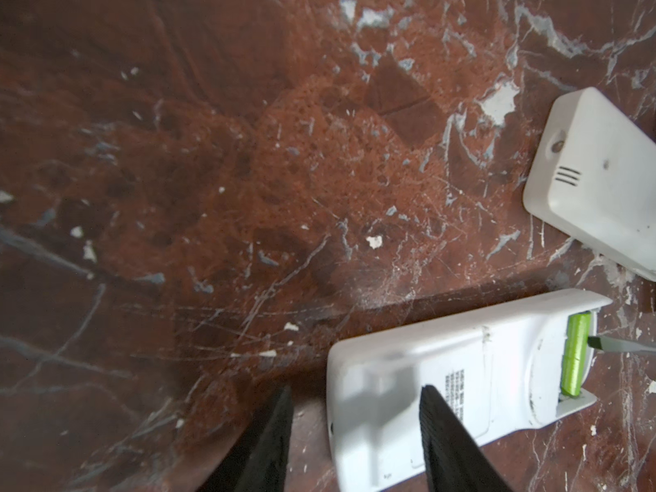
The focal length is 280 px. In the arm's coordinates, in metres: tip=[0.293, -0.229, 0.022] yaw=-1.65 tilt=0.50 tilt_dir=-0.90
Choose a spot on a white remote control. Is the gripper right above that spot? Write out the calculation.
White remote control: pixel (440, 374)
Where the gripper would land: (353, 404)
Gap right in the picture ≈ 0.035 m
Gap up in the picture ≈ 0.004 m
Picture right, in the arm's axes = (cos(yaw), sin(yaw)) = (cos(-1.65), sin(-1.65)) = (-0.079, -0.997)
Picture up, in the arm's axes = (-sin(yaw), cos(yaw)) = (0.997, -0.079)
Move = gap right · picture right + gap up · picture up = 0.035 · (-0.079, -0.997) + 0.004 · (0.997, -0.079) = (0.001, -0.035) m
Goal = tip + move = (0.293, -0.229) + (0.001, -0.035) = (0.294, -0.264) m
Length of the move = √(0.001² + (-0.035)²) = 0.035 m
Lined up (within 0.02 m)? 0.035 ≥ 0.02, so no
